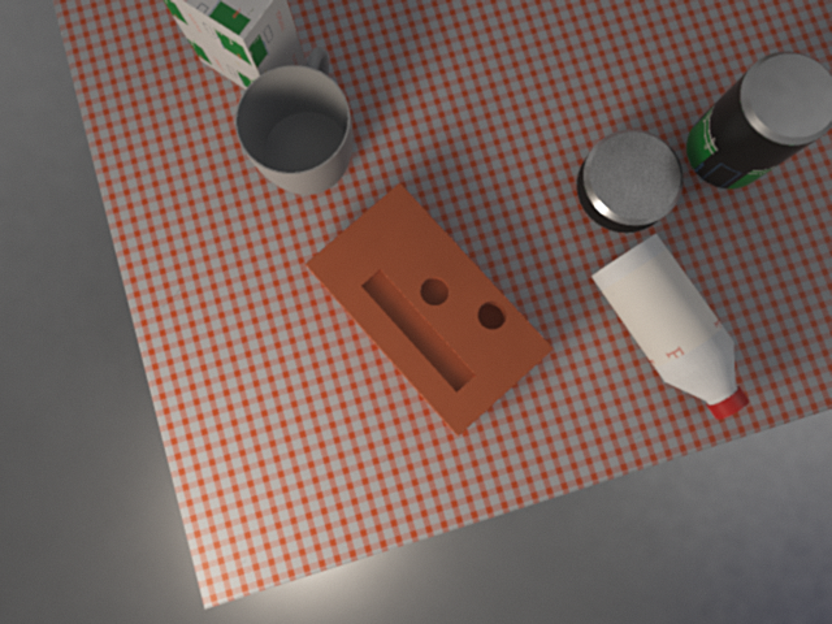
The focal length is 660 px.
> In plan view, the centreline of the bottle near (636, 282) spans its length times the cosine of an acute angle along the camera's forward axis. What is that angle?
About 32°.
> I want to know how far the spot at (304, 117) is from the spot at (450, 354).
About 25.4 centimetres.
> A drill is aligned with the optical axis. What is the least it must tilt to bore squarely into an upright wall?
About 82°.
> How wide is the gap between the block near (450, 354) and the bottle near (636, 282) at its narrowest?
About 6.4 centimetres.
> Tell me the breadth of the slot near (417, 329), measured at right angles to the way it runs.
About 2.1 centimetres.
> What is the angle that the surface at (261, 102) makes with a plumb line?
About 3°.
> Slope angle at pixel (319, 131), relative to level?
About 0°.
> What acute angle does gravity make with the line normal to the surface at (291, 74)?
About 89°.
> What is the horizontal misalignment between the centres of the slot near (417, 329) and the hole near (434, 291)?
About 3.5 centimetres.
